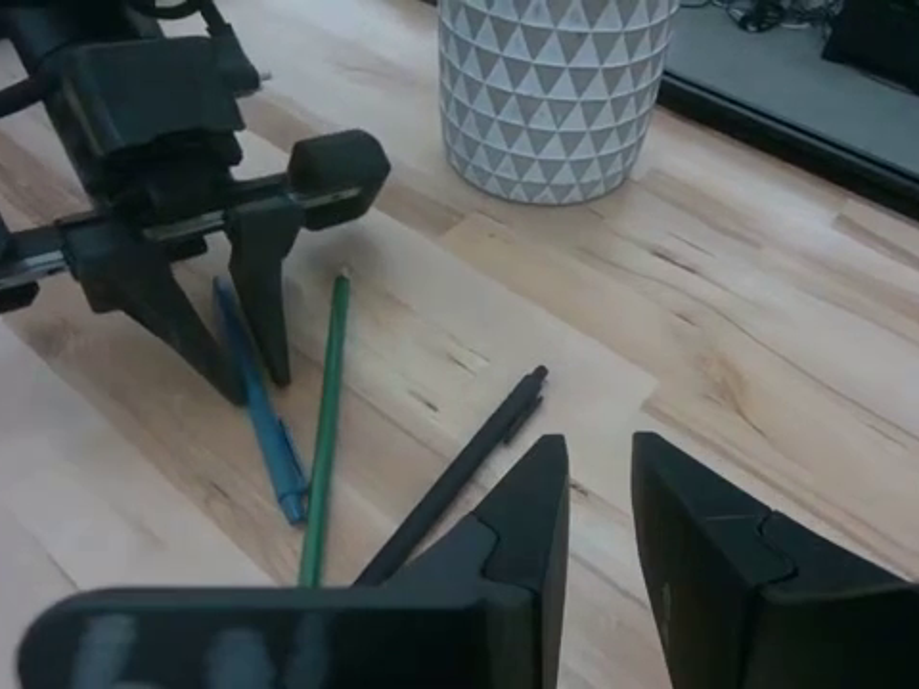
<question>Which of the blue pen located at (272,431) and the black pen located at (523,400) has the smaller distance to the fingertips? Answer in JSON.</question>
<answer>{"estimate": "black pen"}</answer>
<question>Which direction and how far sideways to align the fingertips with the green pencil in inches? Round it. Answer in JSON. Count right as positive.</question>
<answer>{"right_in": -4}</answer>
<question>Is the white patterned pot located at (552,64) within a radius of 20 inches around the gripper fingertips? Answer in JSON.</question>
<answer>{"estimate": true}</answer>
<question>How far does the arm still need to advance before the fingertips are even with the green pencil in inches? Round it. Answer in JSON.</question>
<answer>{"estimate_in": 6}</answer>
